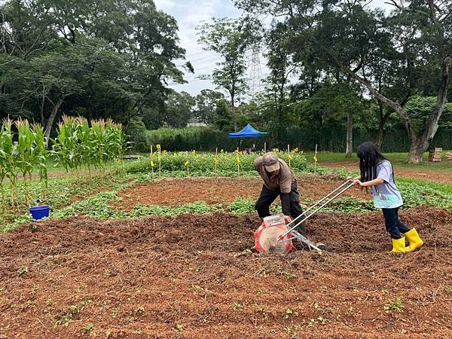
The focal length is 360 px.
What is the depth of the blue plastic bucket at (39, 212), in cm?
567.2
